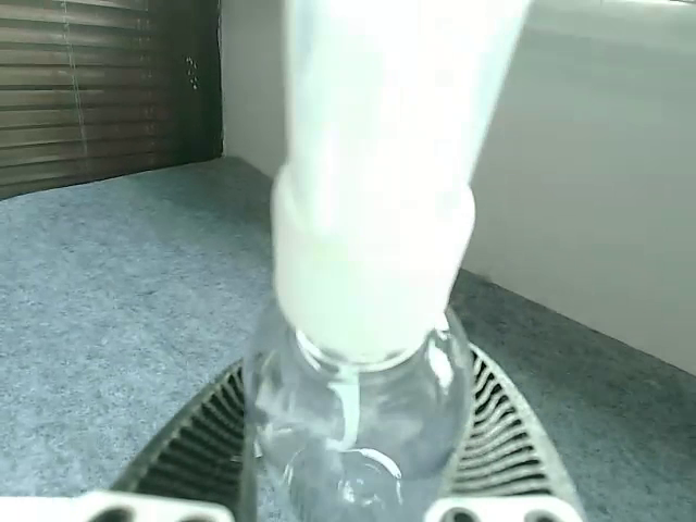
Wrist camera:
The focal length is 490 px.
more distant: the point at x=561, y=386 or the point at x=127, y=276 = point at x=127, y=276
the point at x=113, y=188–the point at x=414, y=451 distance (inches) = 24.2
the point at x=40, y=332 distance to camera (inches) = 15.0
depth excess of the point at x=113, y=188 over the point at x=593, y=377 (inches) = 8.5
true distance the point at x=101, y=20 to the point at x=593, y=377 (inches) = 26.3
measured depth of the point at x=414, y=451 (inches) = 4.0
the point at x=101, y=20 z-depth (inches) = 23.6
